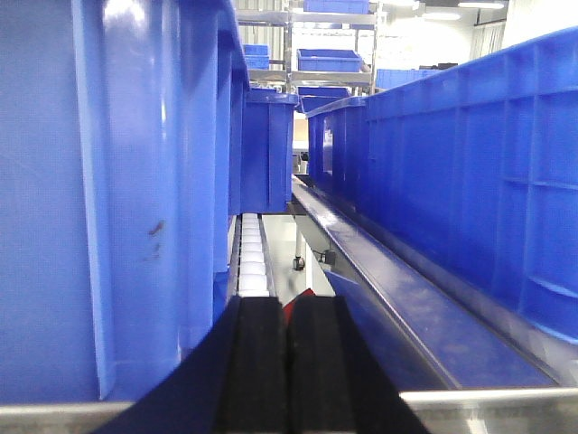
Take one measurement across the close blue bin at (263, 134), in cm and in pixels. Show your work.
Actual size: about 17.7 cm
Endpoints: (258, 211), (267, 90)
Size in the image = sqrt((267 - 258)^2 + (211 - 90)^2) = 121 px
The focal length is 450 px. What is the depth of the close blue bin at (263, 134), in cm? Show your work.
Depth = focal length * actual size / size in the image = 450 * 17.7 / 121 = 65.8 cm
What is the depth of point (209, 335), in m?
0.092
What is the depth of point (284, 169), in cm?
62.6
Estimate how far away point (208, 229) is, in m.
0.206
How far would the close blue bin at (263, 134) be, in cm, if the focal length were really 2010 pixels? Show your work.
Depth = focal length * actual size / size in the image = 2010 * 17.7 / 121 = 294.0 cm
